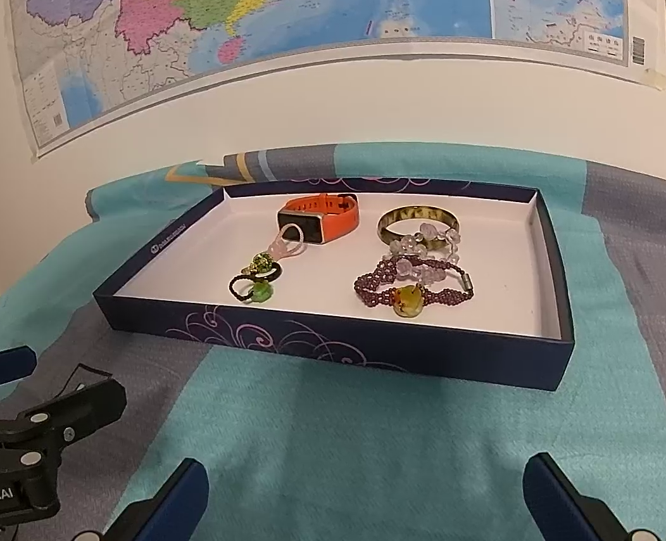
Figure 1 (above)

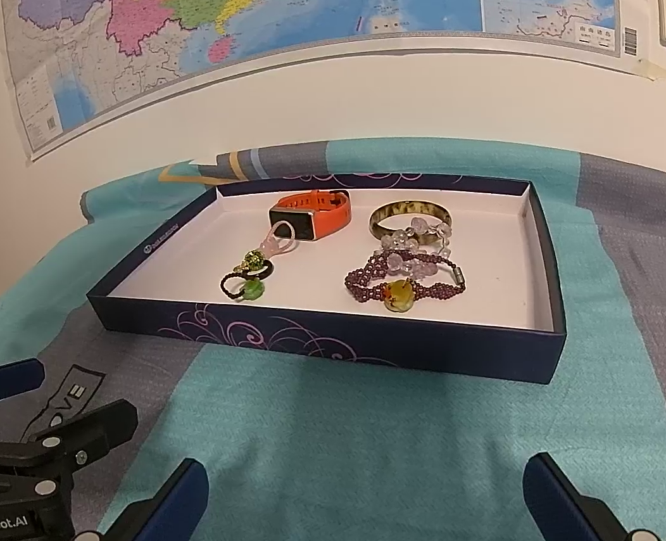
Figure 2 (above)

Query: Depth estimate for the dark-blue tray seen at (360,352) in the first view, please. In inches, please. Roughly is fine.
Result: about 7 inches
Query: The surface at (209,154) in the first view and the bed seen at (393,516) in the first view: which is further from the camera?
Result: the surface at (209,154) in the first view
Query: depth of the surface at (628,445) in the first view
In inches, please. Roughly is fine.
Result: about 5 inches
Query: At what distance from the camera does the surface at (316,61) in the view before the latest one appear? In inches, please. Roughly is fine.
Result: about 15 inches
